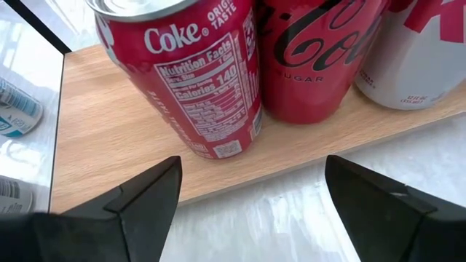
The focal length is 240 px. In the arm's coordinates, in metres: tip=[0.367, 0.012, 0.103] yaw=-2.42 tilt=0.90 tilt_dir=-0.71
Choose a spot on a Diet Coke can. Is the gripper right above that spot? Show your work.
Diet Coke can: at (413, 71)
Going straight down, the gripper lands at: (266, 213)
Gap right in the picture: about 0.094 m
Gap up in the picture: about 0.061 m
Picture right, in the arm's axes = (cos(yaw), sin(yaw)) = (cos(-2.42), sin(-2.42)) = (-0.751, -0.661)
Picture up, in the arm's axes = (-sin(yaw), cos(yaw)) = (0.661, -0.751)
Move = gap right * picture right + gap up * picture up = 0.094 * (-0.751, -0.661) + 0.061 * (0.661, -0.751) = (-0.030, -0.108) m
Target = tip + move = (0.367, 0.012) + (-0.030, -0.108) = (0.337, -0.096) m
Length of the move = sqrt((-0.030)^2 + (-0.108)^2) = 0.112 m
Lined up (within 0.02 m)? 0.112 >= 0.02, so no
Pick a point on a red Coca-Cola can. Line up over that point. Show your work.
Red Coca-Cola can: at (178, 42)
Going straight down, the gripper lands at: (266, 213)
Gap right in the picture: about -0.021 m
Gap up in the picture: about 0.028 m
Picture right, in the arm's axes = (cos(yaw), sin(yaw)) = (cos(-2.42), sin(-2.42)) = (-0.751, -0.661)
Picture up, in the arm's axes = (-sin(yaw), cos(yaw)) = (0.661, -0.751)
Move = gap right * picture right + gap up * picture up = -0.021 * (-0.751, -0.661) + 0.028 * (0.661, -0.751) = (0.034, -0.007) m
Target = tip + move = (0.367, 0.012) + (0.034, -0.007) = (0.401, 0.005) m
Length of the move = sqrt(0.034^2 + (-0.007)^2) = 0.035 m
Lined up before moving (within 0.02 m)? 0.035 >= 0.02, so no
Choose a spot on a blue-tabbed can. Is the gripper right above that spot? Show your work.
Blue-tabbed can: at (22, 109)
Going straight down, the gripper lands at: (266, 213)
Gap right in the picture: about -0.252 m
Gap up in the picture: about 0.106 m
Picture right, in the arm's axes = (cos(yaw), sin(yaw)) = (cos(-2.42), sin(-2.42)) = (-0.751, -0.661)
Picture up, in the arm's axes = (-sin(yaw), cos(yaw)) = (0.661, -0.751)
Move = gap right * picture right + gap up * picture up = -0.252 * (-0.751, -0.661) + 0.106 * (0.661, -0.751) = (0.259, 0.087) m
Target = tip + move = (0.367, 0.012) + (0.259, 0.087) = (0.626, 0.099) m
Length of the move = sqrt(0.259^2 + 0.087^2) = 0.273 m
Lined up (within 0.02 m)? 0.273 >= 0.02, so no
